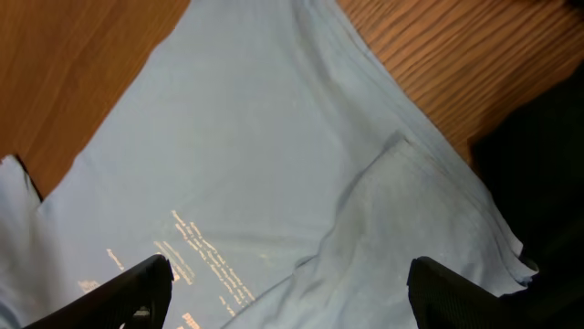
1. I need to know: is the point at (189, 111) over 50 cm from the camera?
No
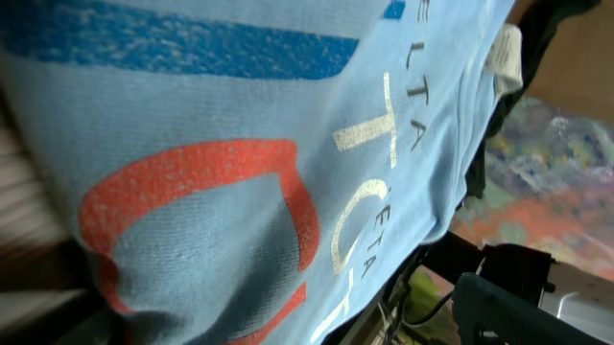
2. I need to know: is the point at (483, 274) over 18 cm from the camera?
Yes
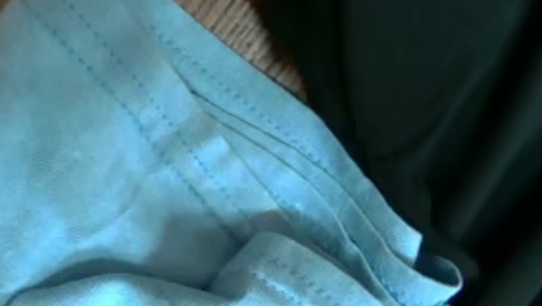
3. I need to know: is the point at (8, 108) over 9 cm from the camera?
Yes
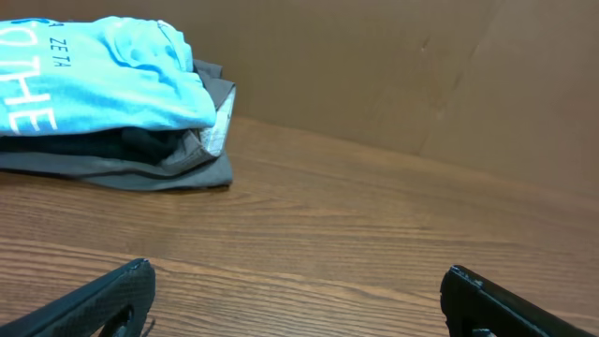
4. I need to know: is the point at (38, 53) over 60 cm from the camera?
No
